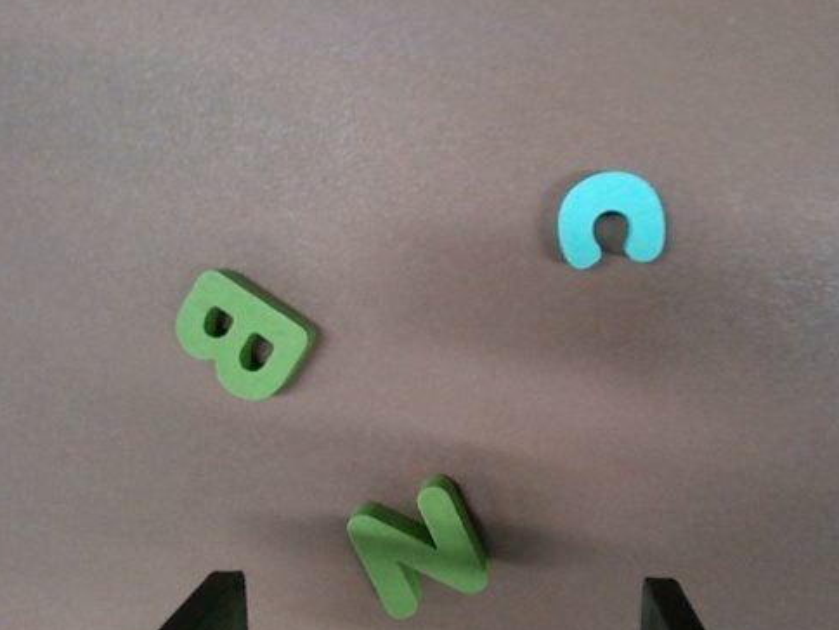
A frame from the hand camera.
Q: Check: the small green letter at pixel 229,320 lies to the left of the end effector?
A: yes
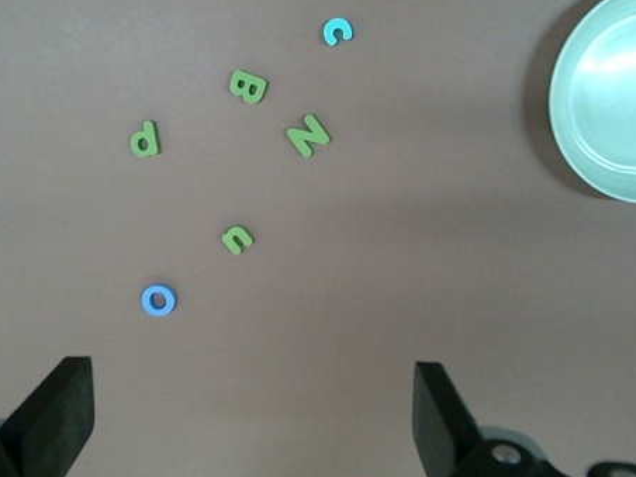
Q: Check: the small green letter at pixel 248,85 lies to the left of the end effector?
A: yes
